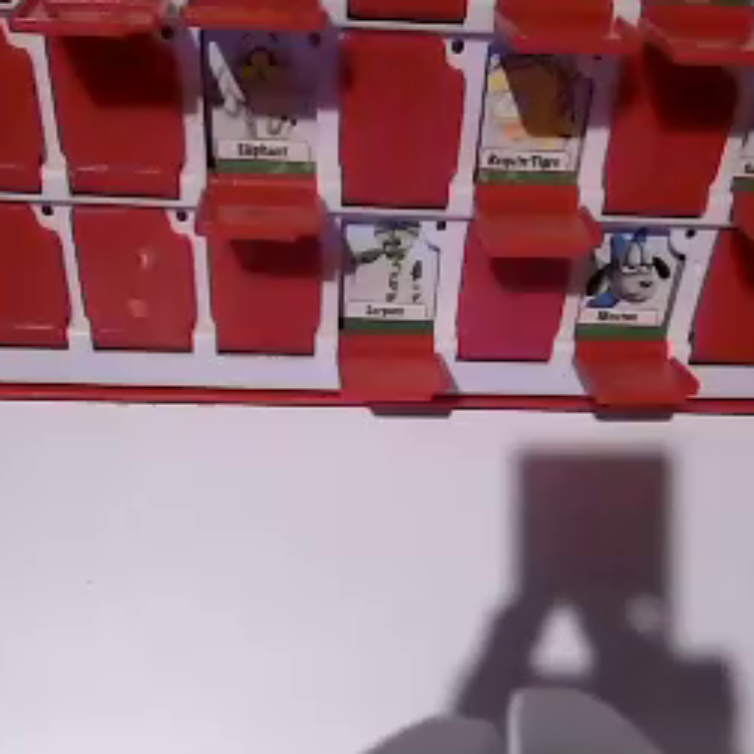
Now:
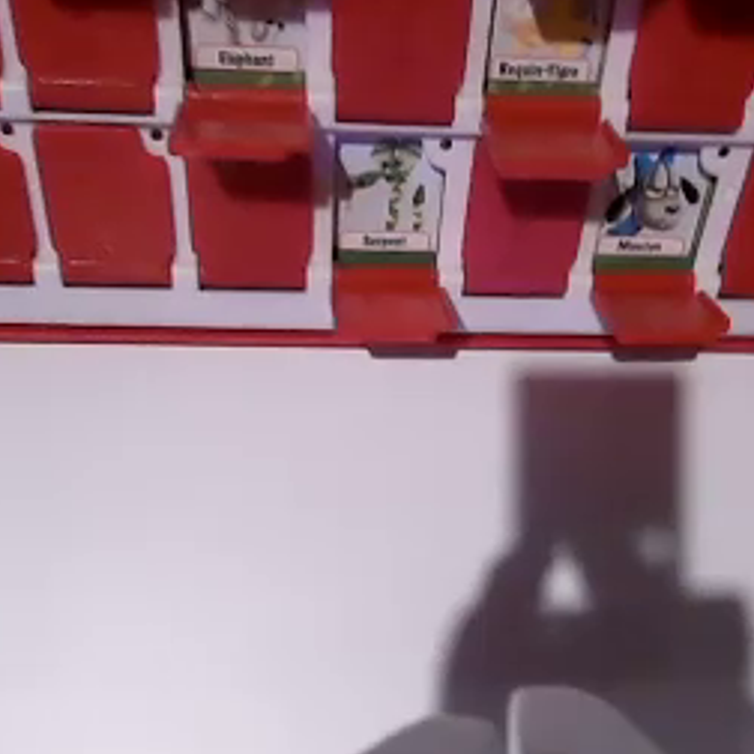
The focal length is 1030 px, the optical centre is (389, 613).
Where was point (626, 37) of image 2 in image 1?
[601, 132]
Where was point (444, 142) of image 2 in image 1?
[439, 223]
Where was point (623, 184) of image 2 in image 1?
[601, 261]
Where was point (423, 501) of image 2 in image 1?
[420, 546]
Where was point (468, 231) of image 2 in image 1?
[461, 303]
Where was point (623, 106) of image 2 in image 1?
[599, 192]
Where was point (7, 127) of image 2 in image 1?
[47, 208]
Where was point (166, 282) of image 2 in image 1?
[187, 347]
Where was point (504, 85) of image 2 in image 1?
[492, 174]
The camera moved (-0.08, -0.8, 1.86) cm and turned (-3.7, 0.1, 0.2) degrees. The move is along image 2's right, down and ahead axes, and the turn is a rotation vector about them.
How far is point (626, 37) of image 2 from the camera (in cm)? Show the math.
In image 1: (601, 132)
Lens distortion: small
Corrected for the turn = (601, 132) rotated by (3.7, -0.1, -0.2) degrees = (604, 48)
Disparity in x = 604 - 626 = -22 px
Pixels from centre = 604 - 389 = 215 px
Depth = (focal length × move right - pixels from centre × move ahead) / disparity = (1030 × (-0.08) - 215 × 1.86) / (-22) = (-82.4 - 399.9) / (-22) = -482.3 / (-22) = 21.9 cm
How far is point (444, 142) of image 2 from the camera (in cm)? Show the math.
In image 1: (439, 223)
Lens distortion: small
Corrected for the turn = (439, 223) rotated by (3.7, -0.1, -0.2) degrees = (437, 145)
Disparity in x = 437 - 444 = -7 px, too small to triangulate
Depth by eye ≈ 22.8 cm
